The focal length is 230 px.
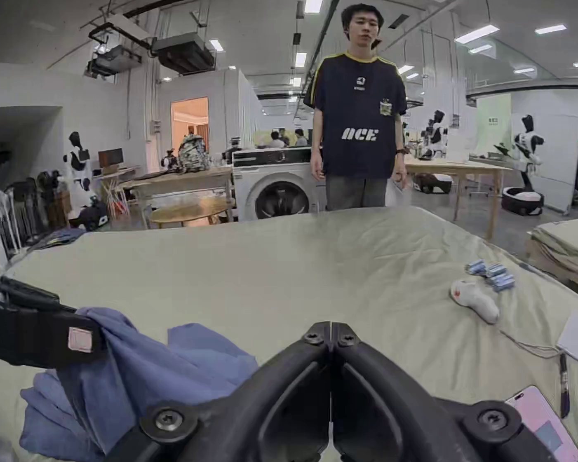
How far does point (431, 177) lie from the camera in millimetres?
3548

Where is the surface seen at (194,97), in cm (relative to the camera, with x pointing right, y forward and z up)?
(-269.0, 539.8, 351.1)

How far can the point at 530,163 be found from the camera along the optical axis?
204.3 centimetres

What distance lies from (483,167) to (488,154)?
10.153ft

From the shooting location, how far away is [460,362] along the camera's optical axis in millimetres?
252

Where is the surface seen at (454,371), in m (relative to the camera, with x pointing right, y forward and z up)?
(0.229, 0.241, -0.212)

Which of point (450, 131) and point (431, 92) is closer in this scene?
point (450, 131)

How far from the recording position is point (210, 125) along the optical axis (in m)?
5.688

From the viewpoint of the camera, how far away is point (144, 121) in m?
4.849

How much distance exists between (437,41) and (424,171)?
6251 mm

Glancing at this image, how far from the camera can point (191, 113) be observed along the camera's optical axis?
5899mm

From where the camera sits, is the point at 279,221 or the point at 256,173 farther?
the point at 256,173

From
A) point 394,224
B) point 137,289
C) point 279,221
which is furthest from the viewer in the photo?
point 279,221

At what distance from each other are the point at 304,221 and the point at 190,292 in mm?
529

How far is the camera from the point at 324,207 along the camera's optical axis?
151.3 cm

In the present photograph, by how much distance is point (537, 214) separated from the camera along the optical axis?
85.51 inches

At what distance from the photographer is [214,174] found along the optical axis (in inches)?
57.35

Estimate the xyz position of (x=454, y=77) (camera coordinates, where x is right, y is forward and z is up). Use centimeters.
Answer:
(438.3, 436.9, 429.0)

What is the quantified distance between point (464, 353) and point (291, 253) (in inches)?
19.71

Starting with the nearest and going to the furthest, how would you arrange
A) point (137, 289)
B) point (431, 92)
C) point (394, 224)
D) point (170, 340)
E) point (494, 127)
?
point (170, 340) < point (137, 289) < point (394, 224) < point (494, 127) < point (431, 92)

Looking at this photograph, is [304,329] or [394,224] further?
[394,224]

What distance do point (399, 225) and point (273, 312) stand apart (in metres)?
0.596

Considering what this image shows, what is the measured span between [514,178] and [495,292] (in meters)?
4.041
